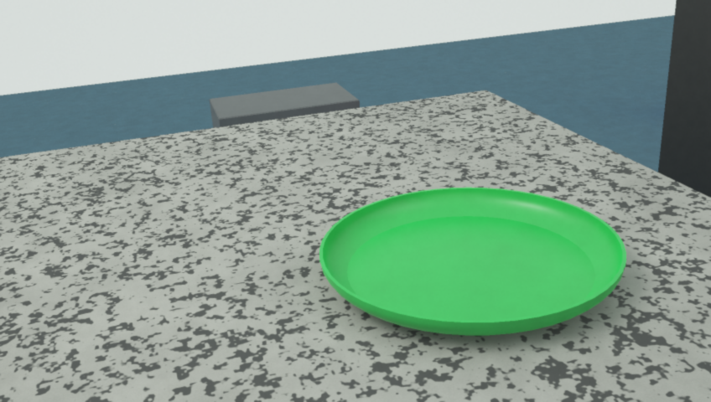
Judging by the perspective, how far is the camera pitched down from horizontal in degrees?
22
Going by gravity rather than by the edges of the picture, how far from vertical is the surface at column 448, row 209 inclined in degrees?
59
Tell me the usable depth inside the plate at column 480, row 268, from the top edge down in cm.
1.7
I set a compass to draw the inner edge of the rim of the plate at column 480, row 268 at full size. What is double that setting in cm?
19.4
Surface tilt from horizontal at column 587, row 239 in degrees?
33
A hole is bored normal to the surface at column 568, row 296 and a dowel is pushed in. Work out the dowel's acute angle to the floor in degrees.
90
